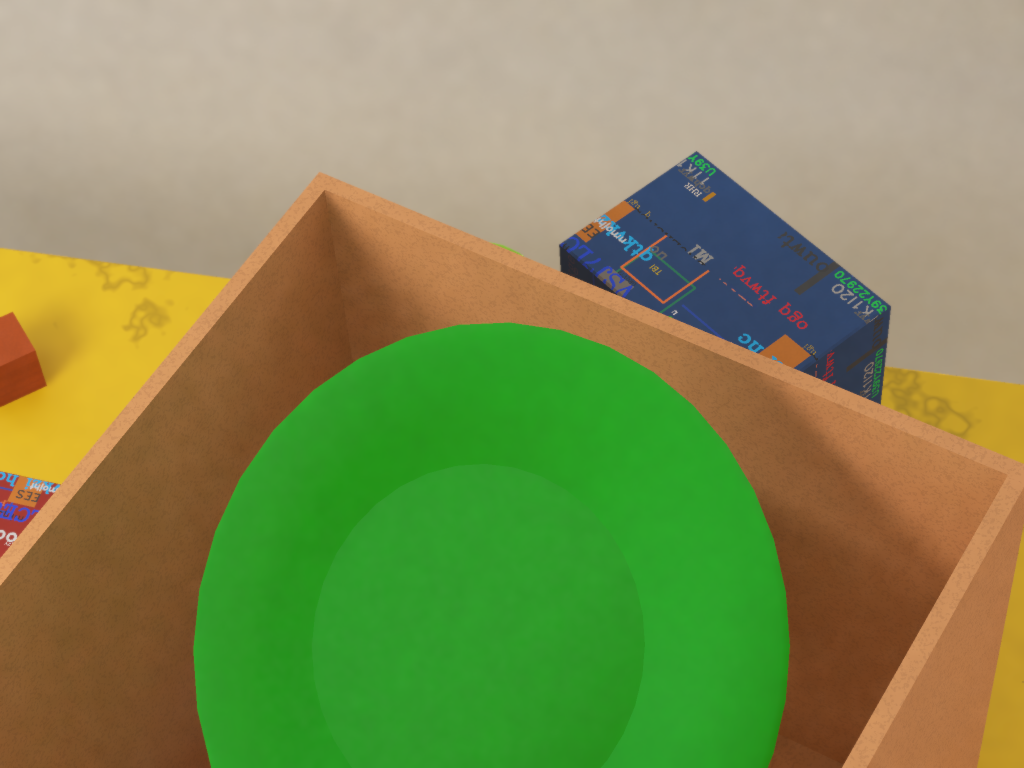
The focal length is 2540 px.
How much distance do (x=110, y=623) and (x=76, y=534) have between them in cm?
5.5

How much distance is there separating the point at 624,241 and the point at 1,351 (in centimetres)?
31.3

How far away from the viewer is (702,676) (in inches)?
31.08

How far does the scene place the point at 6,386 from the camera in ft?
3.541

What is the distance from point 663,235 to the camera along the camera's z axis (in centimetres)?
89.7

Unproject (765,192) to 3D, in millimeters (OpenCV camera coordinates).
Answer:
(126, -95, 1266)

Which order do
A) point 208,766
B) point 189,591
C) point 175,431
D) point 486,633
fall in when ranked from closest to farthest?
point 486,633 → point 175,431 → point 189,591 → point 208,766

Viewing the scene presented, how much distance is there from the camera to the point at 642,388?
77.7 centimetres

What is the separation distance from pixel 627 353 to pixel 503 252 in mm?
53

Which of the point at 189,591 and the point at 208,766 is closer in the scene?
the point at 189,591

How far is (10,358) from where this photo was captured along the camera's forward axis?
107.1cm

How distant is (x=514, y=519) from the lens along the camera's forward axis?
774 millimetres

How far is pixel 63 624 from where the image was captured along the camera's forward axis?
0.811 meters

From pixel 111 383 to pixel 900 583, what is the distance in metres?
0.393

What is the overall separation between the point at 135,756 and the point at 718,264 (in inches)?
10.56

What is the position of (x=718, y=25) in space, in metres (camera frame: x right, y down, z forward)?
(0.096, -0.166, 1.181)

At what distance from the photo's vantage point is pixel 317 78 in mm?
1269

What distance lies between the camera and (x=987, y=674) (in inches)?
33.59

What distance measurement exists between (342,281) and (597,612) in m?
0.176

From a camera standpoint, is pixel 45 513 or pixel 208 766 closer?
pixel 45 513

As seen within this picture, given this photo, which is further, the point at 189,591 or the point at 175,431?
the point at 189,591

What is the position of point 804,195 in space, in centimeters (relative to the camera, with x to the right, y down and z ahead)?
(14.5, -9.3, 126.1)

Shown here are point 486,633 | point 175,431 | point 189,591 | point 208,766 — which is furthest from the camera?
point 208,766
